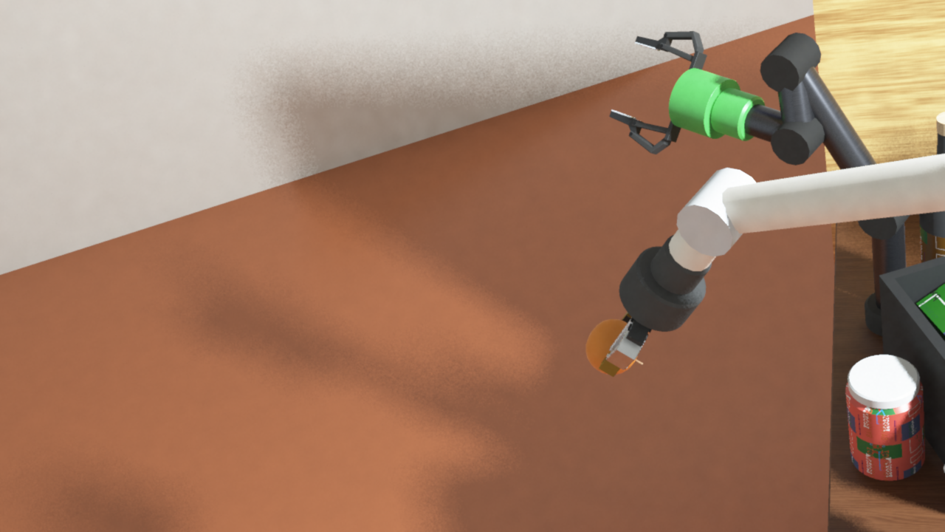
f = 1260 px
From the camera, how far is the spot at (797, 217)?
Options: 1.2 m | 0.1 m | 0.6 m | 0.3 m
1.2 m
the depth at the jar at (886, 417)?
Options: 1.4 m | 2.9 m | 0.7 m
1.4 m
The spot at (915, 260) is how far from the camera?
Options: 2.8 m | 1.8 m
1.8 m
